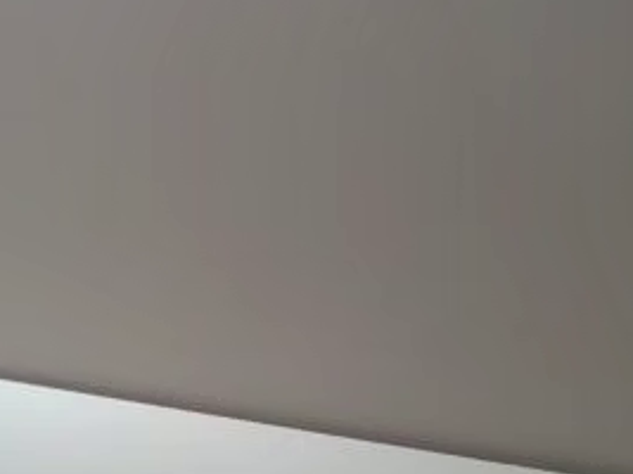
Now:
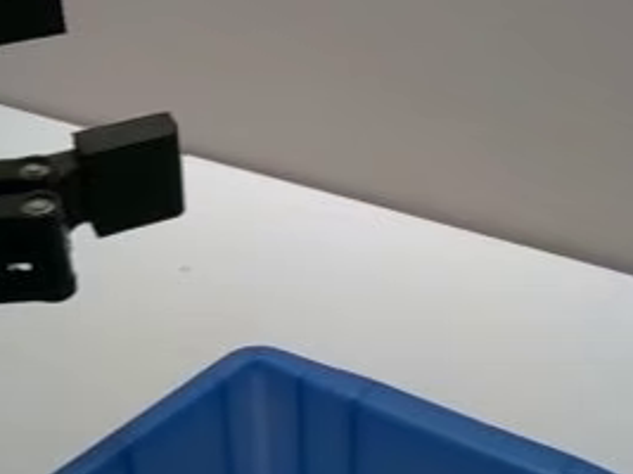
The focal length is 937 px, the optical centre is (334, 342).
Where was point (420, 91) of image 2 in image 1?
[28, 278]
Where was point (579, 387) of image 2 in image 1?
out of view
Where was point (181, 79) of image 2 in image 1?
out of view
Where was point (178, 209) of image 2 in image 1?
out of view
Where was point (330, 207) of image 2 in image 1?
out of view
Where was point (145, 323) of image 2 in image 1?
out of view
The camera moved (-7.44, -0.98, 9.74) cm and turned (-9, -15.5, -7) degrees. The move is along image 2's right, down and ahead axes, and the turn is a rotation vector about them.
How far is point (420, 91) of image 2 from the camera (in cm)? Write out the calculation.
Match in image 1: (28, 278)
Lens distortion: small
With the camera's turn undone = (28, 278) rotated by (9, 15.5, 7) degrees = (306, 112)
Parallax in x = 306 − 420 = -114 px
Pixels from centre = 306 − 334 = -28 px
Depth = (focal length × move right − pixels from centre × move ahead) / parallax = (937 × (-7.44) − (-28) × 9.74) / (-114) = (-6971.28 − (-272.72)) / (-114) = -6698.56 / (-114) = 58.8 cm
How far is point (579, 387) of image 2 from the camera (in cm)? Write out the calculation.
Match in image 1: out of view, so can't triangulate
Depth by eye ≈ 44.7 cm
